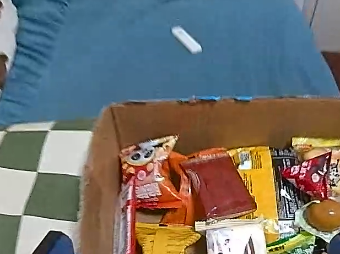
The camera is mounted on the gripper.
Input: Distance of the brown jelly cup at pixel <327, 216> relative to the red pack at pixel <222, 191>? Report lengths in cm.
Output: 11.8 cm
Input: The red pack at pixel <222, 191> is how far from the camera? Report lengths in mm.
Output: 363 mm
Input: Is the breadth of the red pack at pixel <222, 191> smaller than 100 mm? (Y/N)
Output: Y
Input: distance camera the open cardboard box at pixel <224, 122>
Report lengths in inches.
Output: 15.9 in
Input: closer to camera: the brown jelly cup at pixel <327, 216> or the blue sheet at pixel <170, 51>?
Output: the brown jelly cup
